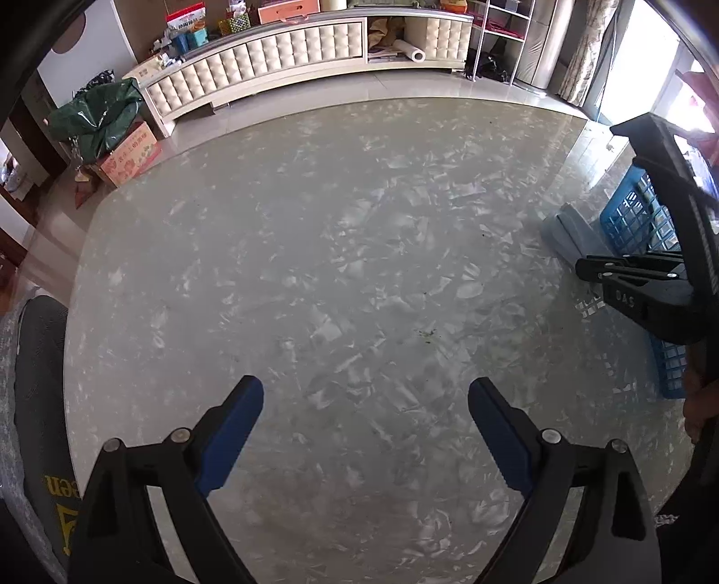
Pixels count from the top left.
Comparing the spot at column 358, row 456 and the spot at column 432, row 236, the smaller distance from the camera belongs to the spot at column 358, row 456.
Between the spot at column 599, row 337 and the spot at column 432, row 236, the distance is 17 cm.
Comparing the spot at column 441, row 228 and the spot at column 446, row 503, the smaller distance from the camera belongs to the spot at column 446, row 503.
